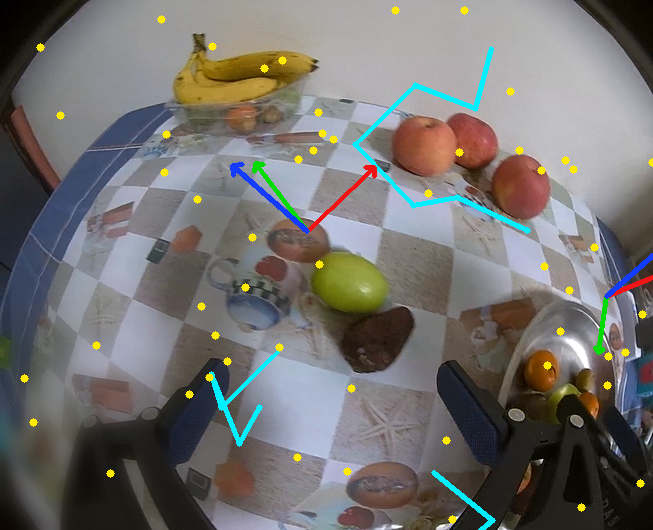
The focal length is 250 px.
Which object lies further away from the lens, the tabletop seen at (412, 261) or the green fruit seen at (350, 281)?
The tabletop.
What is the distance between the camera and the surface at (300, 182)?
219 mm.
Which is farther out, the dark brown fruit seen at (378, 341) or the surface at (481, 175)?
The surface at (481, 175).
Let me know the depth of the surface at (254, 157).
235 mm.
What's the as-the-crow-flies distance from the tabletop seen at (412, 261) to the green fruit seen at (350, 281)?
69 mm.
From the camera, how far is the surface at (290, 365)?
161 mm.
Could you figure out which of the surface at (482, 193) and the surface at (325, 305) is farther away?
The surface at (482, 193).
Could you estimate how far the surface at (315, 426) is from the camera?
145 mm.
